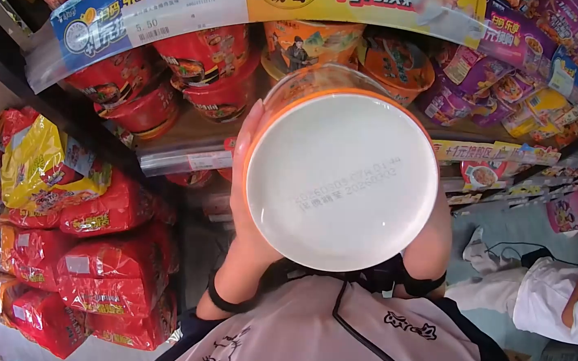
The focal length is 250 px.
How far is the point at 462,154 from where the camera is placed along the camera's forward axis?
0.421m

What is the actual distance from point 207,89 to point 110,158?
8.39 inches

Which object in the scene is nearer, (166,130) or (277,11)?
(277,11)

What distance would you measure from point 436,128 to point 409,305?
327mm

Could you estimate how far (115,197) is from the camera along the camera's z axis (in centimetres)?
36.5

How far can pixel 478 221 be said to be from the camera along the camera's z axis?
1.361 meters

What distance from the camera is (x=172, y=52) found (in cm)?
24.1

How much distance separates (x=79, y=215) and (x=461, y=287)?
150.6cm

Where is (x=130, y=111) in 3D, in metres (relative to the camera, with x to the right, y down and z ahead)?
(-0.218, -0.103, 0.292)

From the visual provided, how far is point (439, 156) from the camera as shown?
0.414 m

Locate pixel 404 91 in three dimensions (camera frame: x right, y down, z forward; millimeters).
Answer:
(171, -134, 326)

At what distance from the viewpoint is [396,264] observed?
0.315 meters

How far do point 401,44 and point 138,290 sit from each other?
1.949ft

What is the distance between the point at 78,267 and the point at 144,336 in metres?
0.196

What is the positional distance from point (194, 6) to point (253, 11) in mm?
42

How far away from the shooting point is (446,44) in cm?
28.9

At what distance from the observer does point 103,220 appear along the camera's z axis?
1.164ft

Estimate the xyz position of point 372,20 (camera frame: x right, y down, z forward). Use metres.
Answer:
(0.067, -0.125, 0.157)

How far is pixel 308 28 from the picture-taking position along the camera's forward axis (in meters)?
0.208
